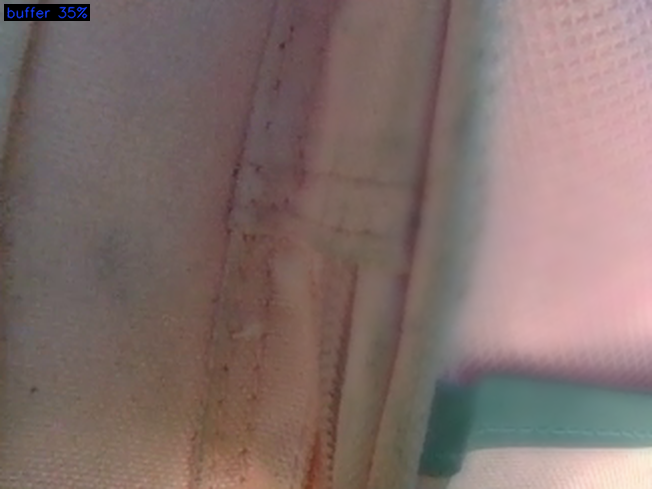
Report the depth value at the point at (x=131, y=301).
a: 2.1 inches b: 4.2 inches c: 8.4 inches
b
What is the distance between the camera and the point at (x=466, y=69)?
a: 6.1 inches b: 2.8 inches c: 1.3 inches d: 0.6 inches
b
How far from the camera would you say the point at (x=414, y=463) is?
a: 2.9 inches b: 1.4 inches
a
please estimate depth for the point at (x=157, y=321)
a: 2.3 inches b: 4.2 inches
b
